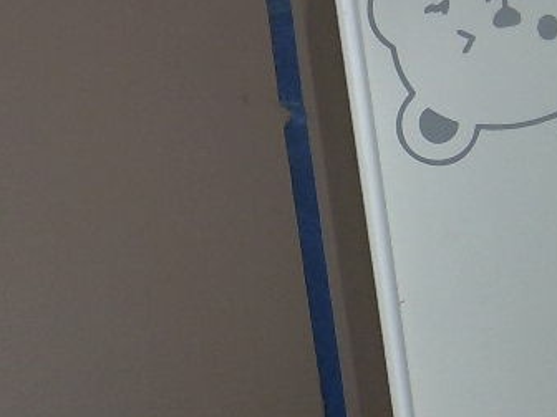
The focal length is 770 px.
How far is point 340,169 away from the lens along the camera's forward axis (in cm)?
33.4

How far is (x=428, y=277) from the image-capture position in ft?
1.126

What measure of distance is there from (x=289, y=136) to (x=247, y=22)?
51mm

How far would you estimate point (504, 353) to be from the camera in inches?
13.87

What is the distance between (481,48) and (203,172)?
5.03 inches

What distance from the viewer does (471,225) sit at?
1.123 ft

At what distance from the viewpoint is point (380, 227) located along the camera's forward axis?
333 millimetres

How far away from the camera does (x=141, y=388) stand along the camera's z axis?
338mm

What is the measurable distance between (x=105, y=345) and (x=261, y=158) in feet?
0.347

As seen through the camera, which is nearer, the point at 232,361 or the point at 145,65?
the point at 145,65

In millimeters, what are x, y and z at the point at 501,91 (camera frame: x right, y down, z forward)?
(93, -50, 336)

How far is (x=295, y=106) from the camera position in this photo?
0.328 metres

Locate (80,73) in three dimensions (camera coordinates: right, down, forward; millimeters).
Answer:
(-83, -57, 314)

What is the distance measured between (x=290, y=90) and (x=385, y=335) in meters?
0.112

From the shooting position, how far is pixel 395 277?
13.40 inches

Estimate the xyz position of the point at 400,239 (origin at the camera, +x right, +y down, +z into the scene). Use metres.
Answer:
(0.051, 0.013, 0.339)

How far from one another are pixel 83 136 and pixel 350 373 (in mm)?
155

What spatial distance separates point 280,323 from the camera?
1.118ft

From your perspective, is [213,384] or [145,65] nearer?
[145,65]

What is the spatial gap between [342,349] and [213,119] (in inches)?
4.53
